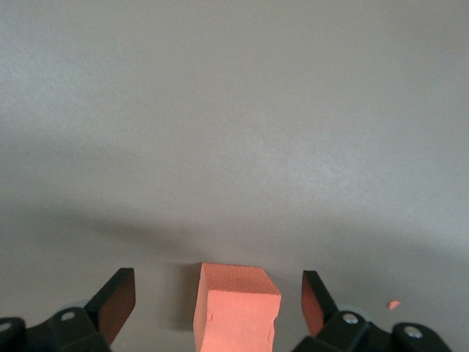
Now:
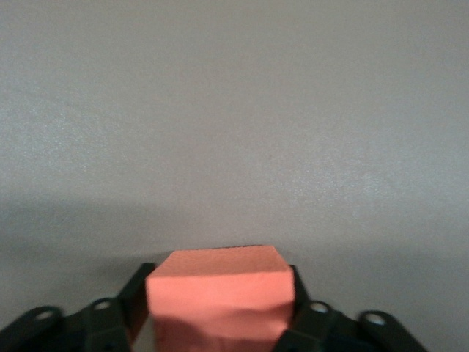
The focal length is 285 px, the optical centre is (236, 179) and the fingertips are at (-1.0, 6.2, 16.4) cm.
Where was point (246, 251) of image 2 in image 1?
[248, 271]
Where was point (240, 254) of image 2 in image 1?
[246, 274]
